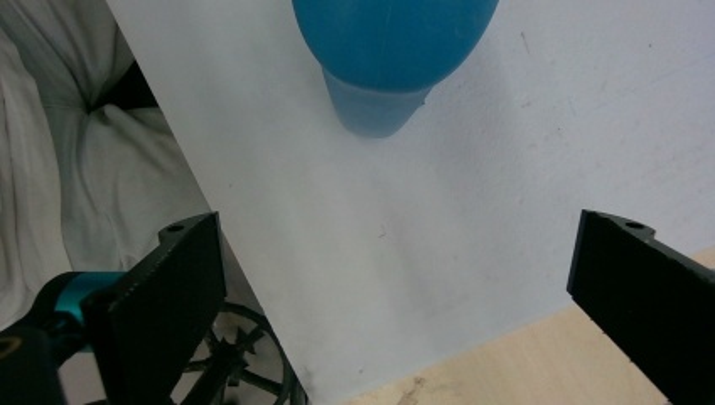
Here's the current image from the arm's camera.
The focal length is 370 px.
the sheet at (405, 253) depth (from camera): 255 millimeters.
sensor-to-spot at pixel (614, 213) distance: 252 millimeters.
camera proximity the spot at pixel (53, 203) vs the spot at pixel (68, 85): The spot at pixel (53, 203).
farther of the spot at pixel (162, 253) and the spot at pixel (329, 279): The spot at pixel (329, 279).
lens-to-spot at pixel (225, 59) distance: 241 millimeters.
the spot at pixel (204, 172) z-depth: 249 millimeters.
